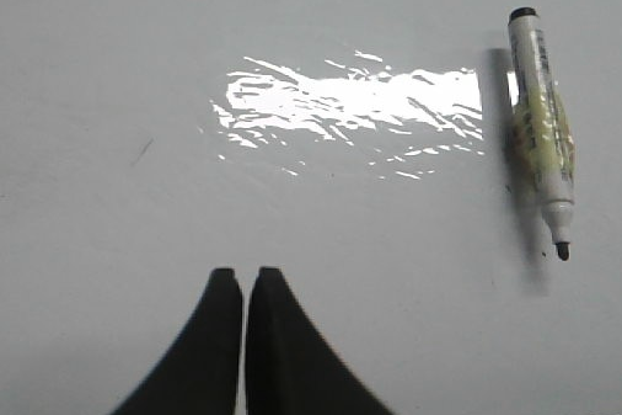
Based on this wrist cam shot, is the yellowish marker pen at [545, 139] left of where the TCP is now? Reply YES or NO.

NO

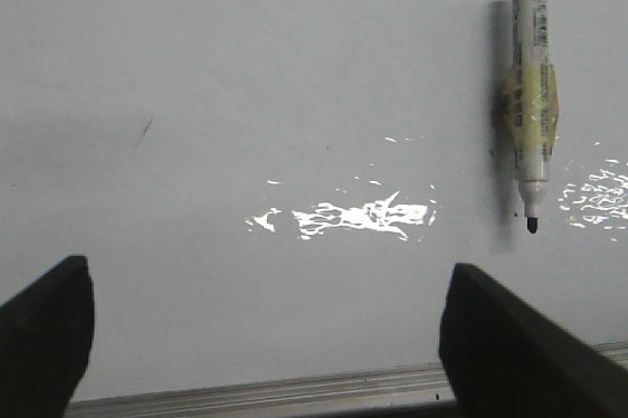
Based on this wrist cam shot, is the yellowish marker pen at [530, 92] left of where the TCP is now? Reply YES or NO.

NO

